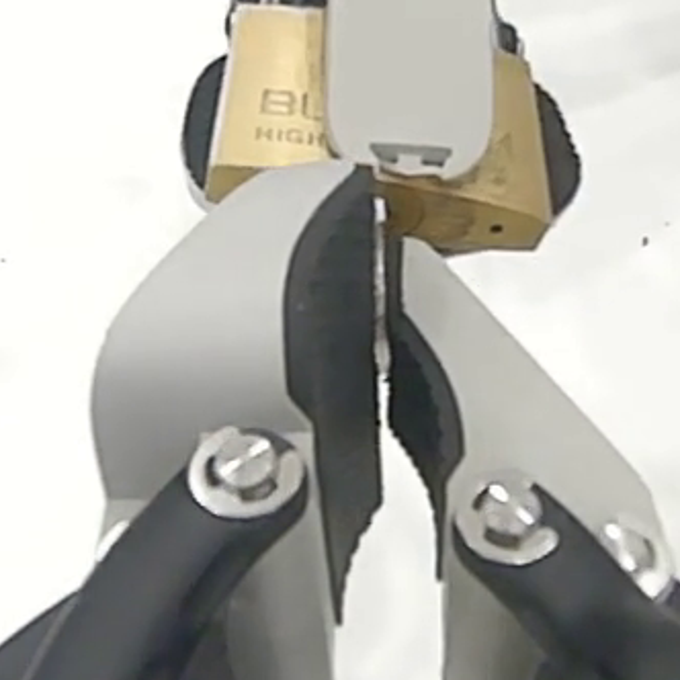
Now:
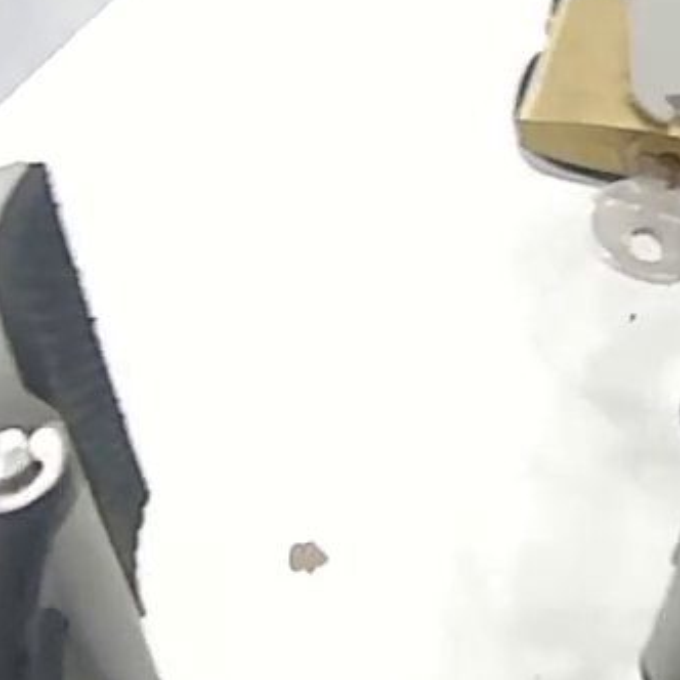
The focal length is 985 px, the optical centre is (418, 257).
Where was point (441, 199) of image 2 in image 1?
[100, 163]
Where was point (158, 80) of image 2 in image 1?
out of view
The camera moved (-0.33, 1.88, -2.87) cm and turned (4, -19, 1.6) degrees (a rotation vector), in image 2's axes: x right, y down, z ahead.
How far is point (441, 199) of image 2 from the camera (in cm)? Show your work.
Match in image 1: (100, 163)
Lens distortion: small
With the camera's turn undone = (100, 163) rotated by (-4, 19, -1.6) degrees = (436, 240)
Parallax in y = 240 - 199 = 41 px
Pixels from centre = 240 - 257 = -17 px
Depth = (focal length × move down - pixels from centre × move ahead) / parallax = (985 × 1.88 - (-17) × (-2.87)) / 41 = (1851.8 - 48.79) / 41 = 1803.01 / 41 = 44.0 cm
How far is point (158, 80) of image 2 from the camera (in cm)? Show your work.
Match in image 1: out of view, so can't triangulate
Estimated depth ≈ 58.1 cm
